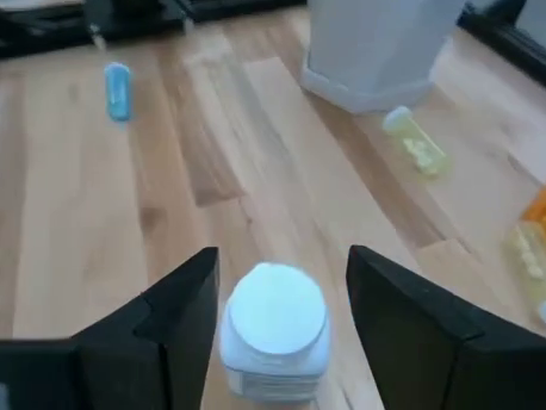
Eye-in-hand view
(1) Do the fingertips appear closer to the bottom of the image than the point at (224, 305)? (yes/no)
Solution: no
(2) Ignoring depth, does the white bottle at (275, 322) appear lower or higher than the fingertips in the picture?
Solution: lower
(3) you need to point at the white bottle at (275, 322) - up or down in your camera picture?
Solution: down
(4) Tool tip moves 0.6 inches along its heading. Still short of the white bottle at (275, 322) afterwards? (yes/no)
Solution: yes
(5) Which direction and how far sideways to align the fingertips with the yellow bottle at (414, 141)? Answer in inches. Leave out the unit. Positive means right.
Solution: +5.1
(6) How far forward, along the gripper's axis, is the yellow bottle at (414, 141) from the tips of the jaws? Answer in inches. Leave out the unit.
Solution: 9.0
